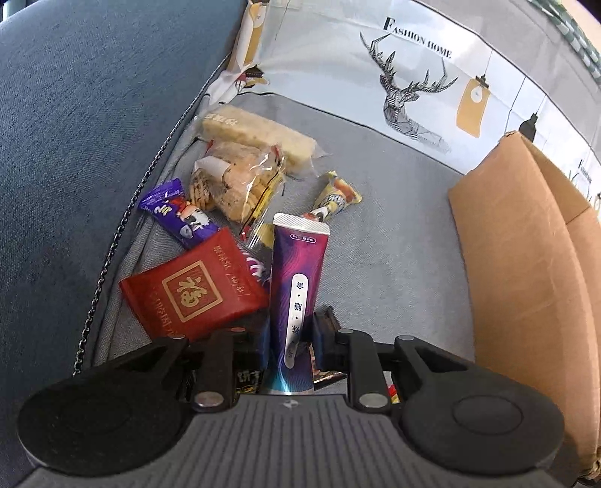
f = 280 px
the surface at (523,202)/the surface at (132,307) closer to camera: The surface at (132,307).
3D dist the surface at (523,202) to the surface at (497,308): 106 mm.
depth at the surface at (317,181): 268 mm.
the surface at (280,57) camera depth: 363 mm.
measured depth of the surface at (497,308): 213 mm.
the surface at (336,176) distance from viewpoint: 250 mm.
